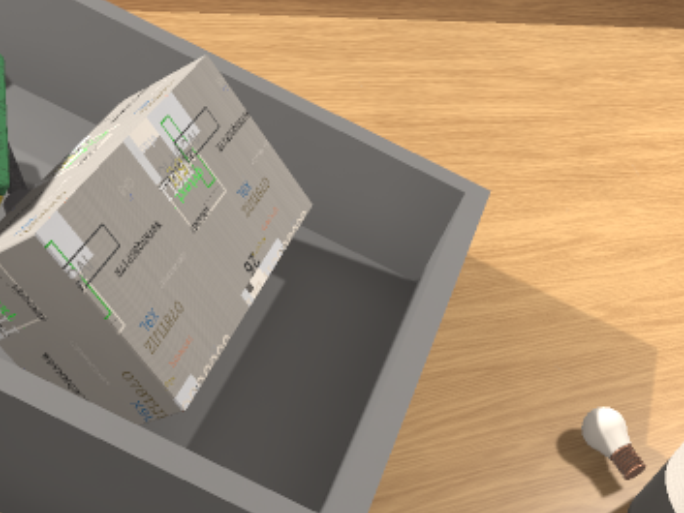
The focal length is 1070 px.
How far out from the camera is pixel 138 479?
40.0 centimetres

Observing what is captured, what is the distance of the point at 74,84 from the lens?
620 millimetres

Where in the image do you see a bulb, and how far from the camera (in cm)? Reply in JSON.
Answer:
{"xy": [611, 440], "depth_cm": 56.3}

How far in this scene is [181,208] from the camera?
1.577 ft

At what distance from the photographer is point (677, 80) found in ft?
3.096

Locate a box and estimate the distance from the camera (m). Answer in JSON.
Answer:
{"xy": [138, 248], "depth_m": 0.451}

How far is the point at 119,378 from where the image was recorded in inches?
17.45

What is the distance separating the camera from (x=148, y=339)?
1.440 feet

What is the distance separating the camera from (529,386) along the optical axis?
599 millimetres
